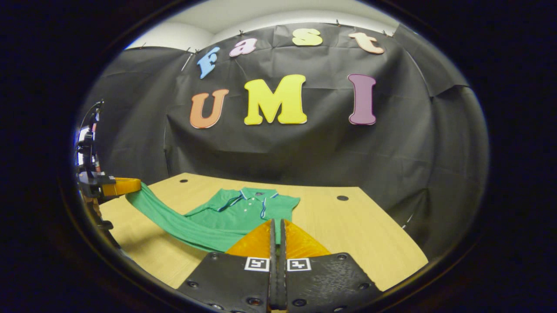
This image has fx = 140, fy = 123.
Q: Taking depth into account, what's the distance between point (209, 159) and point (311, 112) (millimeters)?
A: around 684 mm
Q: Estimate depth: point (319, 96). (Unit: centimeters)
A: around 59.6 cm
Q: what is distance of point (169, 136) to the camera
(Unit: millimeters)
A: around 817 mm
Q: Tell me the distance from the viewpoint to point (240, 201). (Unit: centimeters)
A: around 50.6 cm
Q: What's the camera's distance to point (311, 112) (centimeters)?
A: around 62.4 cm
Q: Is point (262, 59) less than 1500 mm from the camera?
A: yes
